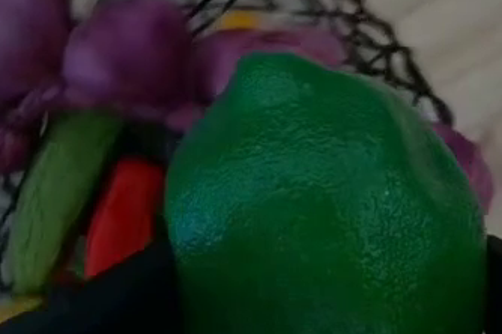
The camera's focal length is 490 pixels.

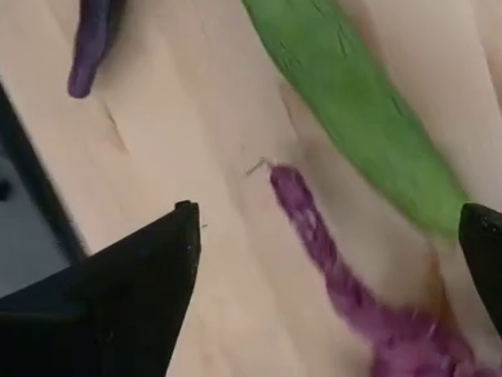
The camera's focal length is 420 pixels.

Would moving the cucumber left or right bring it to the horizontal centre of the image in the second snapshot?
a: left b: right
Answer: a
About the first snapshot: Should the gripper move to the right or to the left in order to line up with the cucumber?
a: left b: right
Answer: a
